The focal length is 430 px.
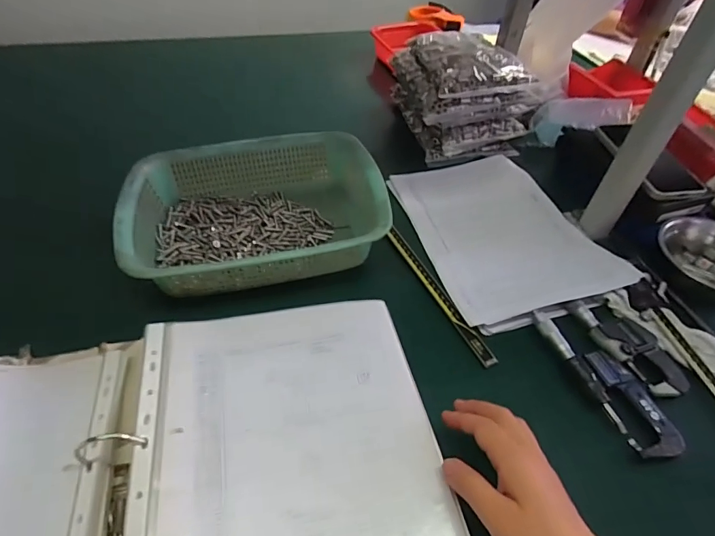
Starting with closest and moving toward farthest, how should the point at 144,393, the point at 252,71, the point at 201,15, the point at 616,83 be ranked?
the point at 144,393 → the point at 616,83 → the point at 252,71 → the point at 201,15

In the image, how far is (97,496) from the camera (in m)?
0.331

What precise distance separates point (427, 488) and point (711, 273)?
443 mm

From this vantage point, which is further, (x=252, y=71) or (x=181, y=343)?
(x=252, y=71)

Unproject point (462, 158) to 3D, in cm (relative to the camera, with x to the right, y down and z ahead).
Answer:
(16.5, -17.2, 68.2)

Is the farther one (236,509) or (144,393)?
(144,393)

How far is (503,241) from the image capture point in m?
0.563

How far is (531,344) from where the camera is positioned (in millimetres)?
463

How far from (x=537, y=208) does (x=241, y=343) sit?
44.4 cm

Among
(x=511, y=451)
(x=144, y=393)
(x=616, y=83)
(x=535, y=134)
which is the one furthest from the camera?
(x=616, y=83)

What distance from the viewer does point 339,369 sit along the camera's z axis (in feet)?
1.284

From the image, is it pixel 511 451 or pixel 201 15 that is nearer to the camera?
pixel 511 451

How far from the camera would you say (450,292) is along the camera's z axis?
510 millimetres

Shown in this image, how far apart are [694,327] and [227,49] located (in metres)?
1.094

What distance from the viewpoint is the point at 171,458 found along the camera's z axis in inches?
13.04

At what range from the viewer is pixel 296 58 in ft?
3.653

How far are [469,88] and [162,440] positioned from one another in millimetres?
552

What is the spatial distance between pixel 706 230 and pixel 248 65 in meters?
1.017

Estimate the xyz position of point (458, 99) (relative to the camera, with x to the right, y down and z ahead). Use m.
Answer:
(0.142, -0.237, 0.610)

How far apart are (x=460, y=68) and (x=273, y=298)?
1.335 ft

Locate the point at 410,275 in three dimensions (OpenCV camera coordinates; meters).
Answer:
(0.065, 0.009, 0.527)

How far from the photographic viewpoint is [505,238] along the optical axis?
0.568 metres

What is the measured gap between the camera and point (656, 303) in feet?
1.596
